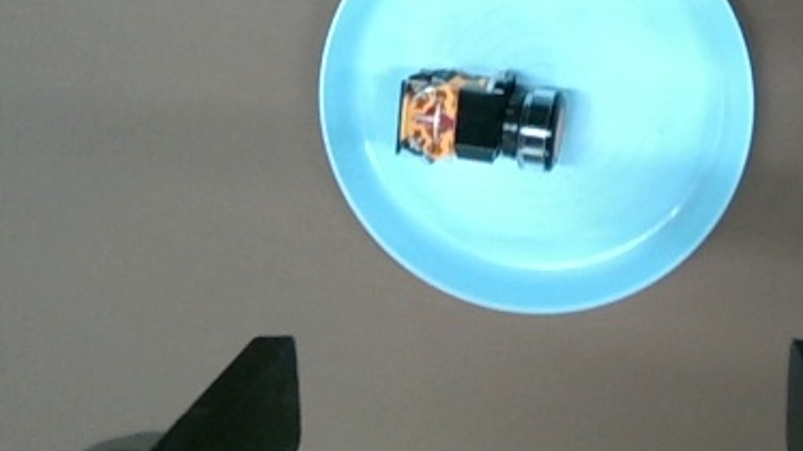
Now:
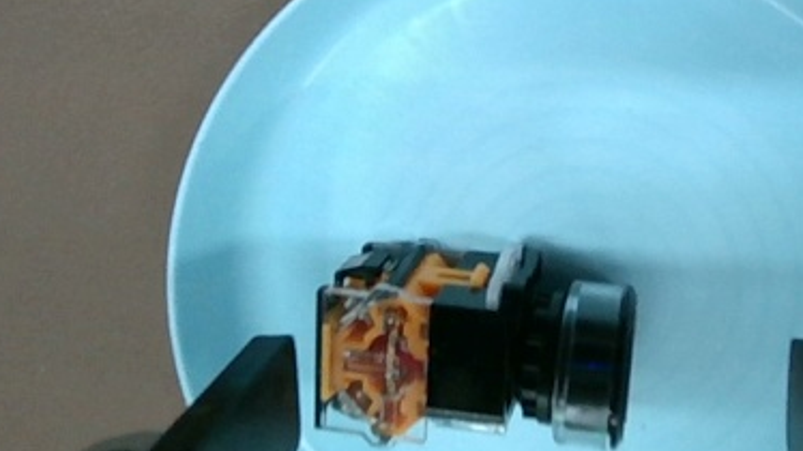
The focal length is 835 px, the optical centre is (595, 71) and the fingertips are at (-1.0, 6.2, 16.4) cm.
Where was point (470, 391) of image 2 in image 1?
[477, 134]
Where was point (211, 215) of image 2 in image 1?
[344, 50]
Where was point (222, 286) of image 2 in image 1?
[347, 87]
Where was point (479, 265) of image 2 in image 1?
[482, 78]
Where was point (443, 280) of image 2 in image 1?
[464, 83]
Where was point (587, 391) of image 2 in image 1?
[534, 140]
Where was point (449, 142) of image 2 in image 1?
[470, 15]
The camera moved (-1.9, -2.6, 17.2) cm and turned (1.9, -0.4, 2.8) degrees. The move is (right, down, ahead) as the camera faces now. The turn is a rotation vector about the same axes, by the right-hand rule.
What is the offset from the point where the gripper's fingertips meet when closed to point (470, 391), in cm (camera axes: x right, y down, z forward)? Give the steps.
In image 1: (477, 134)
Lens distortion: small
With the camera's turn undone = (477, 134) rotated by (-1.9, 0.4, -2.8) degrees = (486, 167)
Parallax in y = 167 − 391 = -224 px
Pixels from centre = 167 − 71 = 96 px
Depth = (focal length × move down − pixels from centre × move ahead) / parallax = (835 × (-2.6) − 96 × 17.2) / (-224) = (-2171 − 1651.2) / (-224) = -3822.2 / (-224) = 17.1 cm
Right of the camera = (x − centre x) × depth / focal length = (470 − 595) × 17.1 / 835 = -2.6 cm
Down from the camera = (y − centre y) × depth / focal length = (391 − 71) × 17.1 / 835 = 6.6 cm
From the fingertips = (right, down, depth) − fingertips = (-2.6, 6.6, 17.1) − (-1.0, 6.2, 16.4) = (-1.6, 0.4, 0.7) cm
Would the fingertips close on that exact spot? maybe
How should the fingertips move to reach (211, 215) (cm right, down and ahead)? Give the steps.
In image 1: (344, 50)
Lens distortion: small
With the camera's turn undone = (344, 50) rotated by (-1.9, 0.4, -2.8) degrees = (350, 90)
Parallax in x = 350 − 211 = 139 px
Pixels from centre = 350 − 595 = -245 px
Depth = (focal length × move right − pixels from centre × move ahead) / parallax = (835 × (-1.9) − (-245) × 17.2) / 139 = (-1586.5 − (-4214)) / 139 = 2627.5 / 139 = 18.9 cm
Right of the camera = (x − centre x) × depth / focal length = (211 − 595) × 18.9 / 835 = -8.7 cm
Down from the camera = (y − centre y) × depth / focal length = (215 − 71) × 18.9 / 835 = 3.3 cm
From the fingertips = (right, down, depth) − fingertips = (-8.7, 3.3, 18.9) − (-1.0, 6.2, 16.4) = (-7.7, -2.9, 2.5) cm
Would the fingertips close on that exact spot? no
